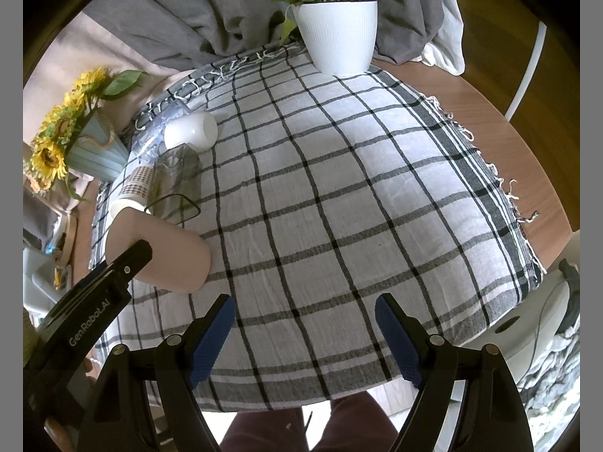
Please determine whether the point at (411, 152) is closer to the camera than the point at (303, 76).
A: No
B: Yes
B
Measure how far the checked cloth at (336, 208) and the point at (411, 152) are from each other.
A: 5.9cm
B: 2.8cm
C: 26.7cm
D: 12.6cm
D
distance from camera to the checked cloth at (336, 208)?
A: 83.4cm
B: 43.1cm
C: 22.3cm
C
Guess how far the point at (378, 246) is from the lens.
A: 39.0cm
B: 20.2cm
B
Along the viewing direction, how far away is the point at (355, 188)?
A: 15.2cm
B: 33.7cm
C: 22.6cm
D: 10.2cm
C
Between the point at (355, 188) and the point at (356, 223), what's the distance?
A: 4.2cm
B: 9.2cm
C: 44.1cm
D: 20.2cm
A
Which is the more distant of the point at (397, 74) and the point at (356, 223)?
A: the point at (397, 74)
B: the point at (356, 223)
A
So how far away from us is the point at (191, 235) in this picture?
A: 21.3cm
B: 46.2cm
A
